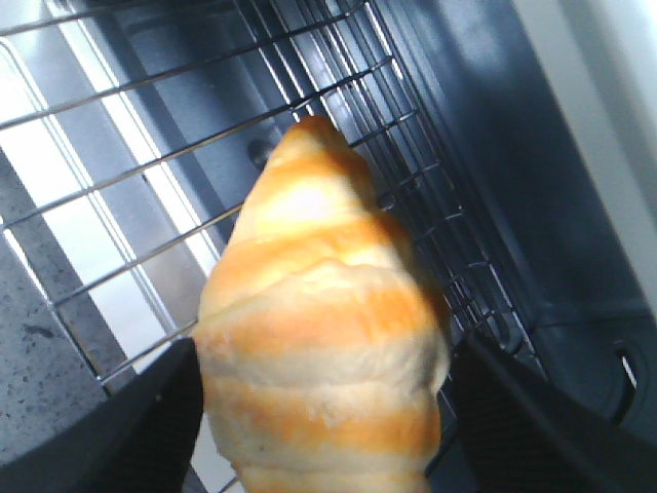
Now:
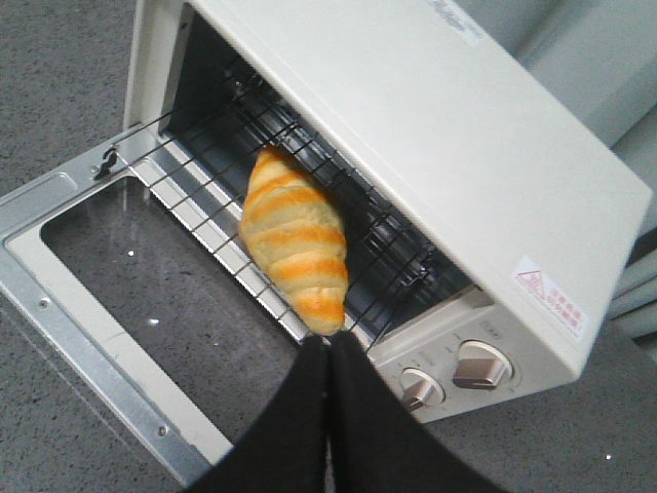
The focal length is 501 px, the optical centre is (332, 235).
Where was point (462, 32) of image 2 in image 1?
out of view
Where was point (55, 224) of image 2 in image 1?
out of view
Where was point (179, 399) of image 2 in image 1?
out of view
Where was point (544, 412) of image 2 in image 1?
out of view
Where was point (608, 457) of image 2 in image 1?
out of view
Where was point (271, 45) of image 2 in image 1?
out of view
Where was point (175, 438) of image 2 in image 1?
out of view
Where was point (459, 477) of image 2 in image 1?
on the gripper
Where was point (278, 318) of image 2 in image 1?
out of view
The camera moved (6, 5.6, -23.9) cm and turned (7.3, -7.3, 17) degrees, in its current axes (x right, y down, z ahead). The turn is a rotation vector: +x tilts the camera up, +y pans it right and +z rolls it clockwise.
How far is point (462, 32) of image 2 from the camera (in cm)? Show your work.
Same point in image 1: out of view, so can't triangulate
Estimated depth: about 40.5 cm
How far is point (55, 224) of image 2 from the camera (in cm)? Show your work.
Same point in image 1: out of view, so can't triangulate
Estimated depth: about 37.4 cm
